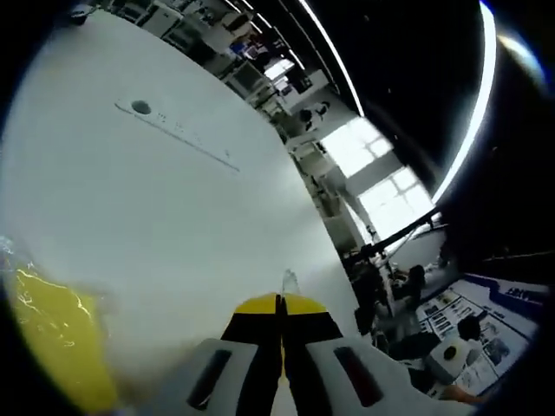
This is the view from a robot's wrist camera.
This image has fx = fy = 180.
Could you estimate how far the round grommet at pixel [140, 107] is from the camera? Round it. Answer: 0.2 meters.
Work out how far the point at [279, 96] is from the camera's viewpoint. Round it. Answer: 3.2 meters.
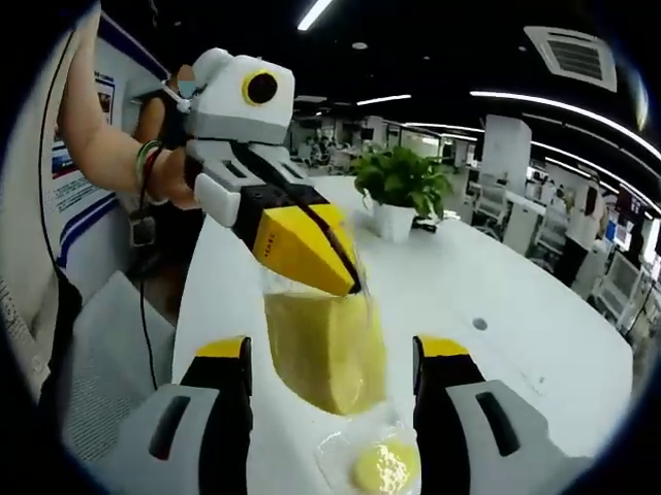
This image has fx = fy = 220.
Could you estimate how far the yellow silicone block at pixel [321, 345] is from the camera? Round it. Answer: 0.1 meters.
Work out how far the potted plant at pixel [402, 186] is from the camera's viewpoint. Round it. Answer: 0.6 meters.
